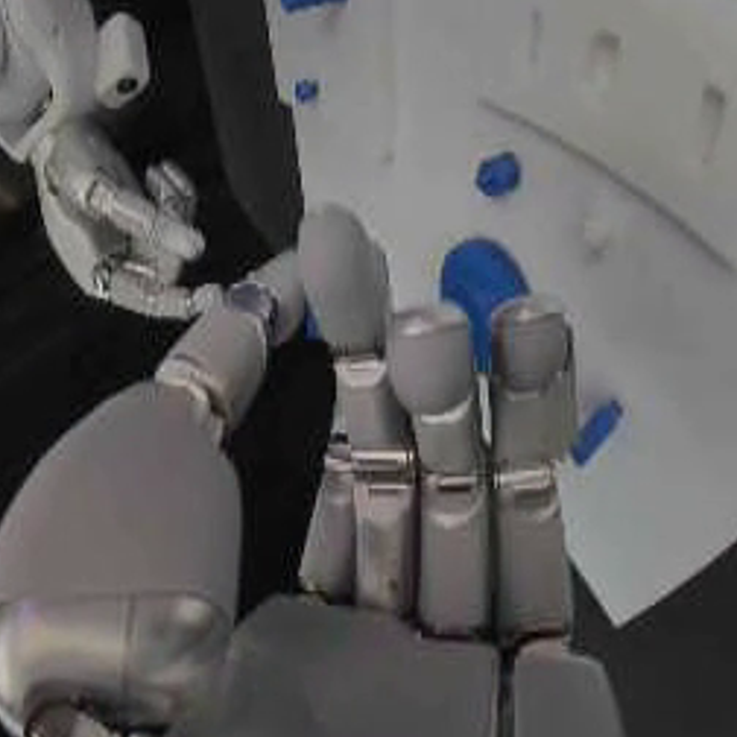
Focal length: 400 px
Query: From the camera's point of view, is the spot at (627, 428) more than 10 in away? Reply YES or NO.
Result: NO
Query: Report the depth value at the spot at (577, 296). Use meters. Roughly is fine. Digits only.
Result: 0.16
